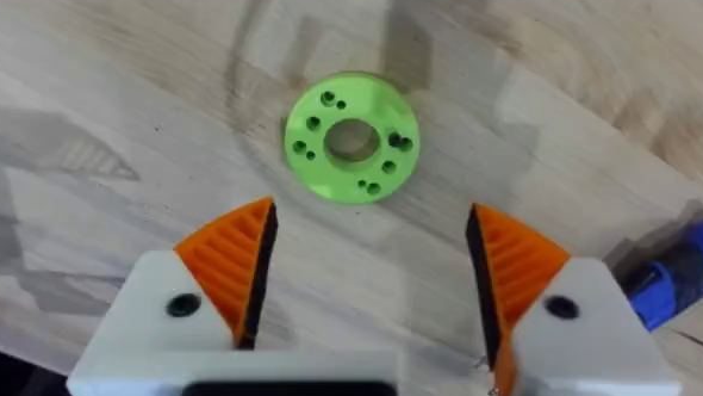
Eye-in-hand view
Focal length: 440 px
1. Estimate how far from the lens the surface at x=676, y=169 is. Give it in cm. Leave out the unit.
30.7
2. Estimate how far from the lens the surface at x=18, y=48 is. Give it in cm. Leave out the unit.
28.2
3. The surface at x=690, y=223 — depth in cm? Leave out the unit.
32.5
4. Please report the distance between the lens and the surface at x=611, y=84. Give it in cm. Leave out the unit.
28.1
5. Work out how far the surface at x=204, y=159 is from the camera's viewpoint. Give it in cm. Leave out the unit.
31.3
6. What's the camera's distance to the surface at x=93, y=228 in cm? Leave out the unit.
34.2
